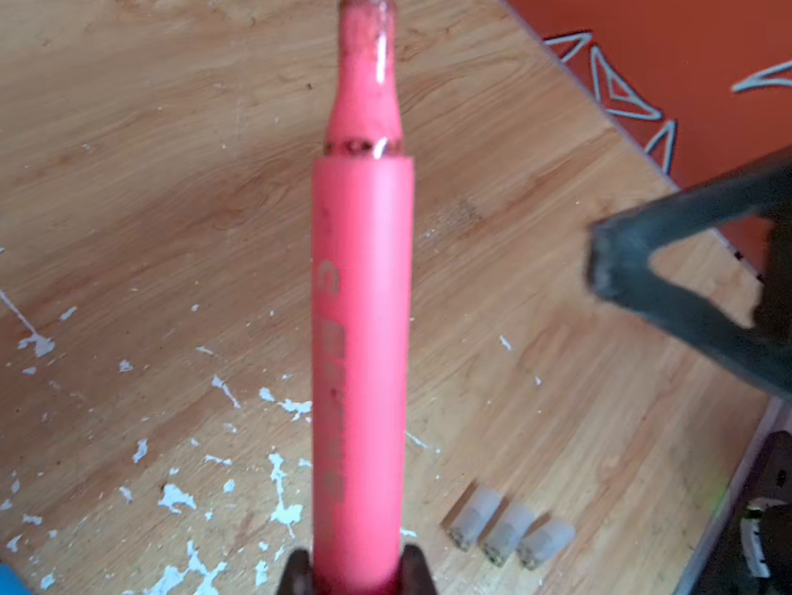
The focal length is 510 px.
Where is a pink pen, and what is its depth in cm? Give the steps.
Location: (361, 170)
Edge pixels: (313, 341), (407, 342)
Apparent span = √((407 - 313)² + (342 - 341)²) = 94 px
Actual span ≈ 1.4 cm
Distance = focal length × actual span / apparent span = 510 × 1.4 / 94 = 7.6 cm
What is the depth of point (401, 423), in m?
0.080
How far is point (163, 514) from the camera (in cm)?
25.9
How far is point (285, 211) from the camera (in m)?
0.359
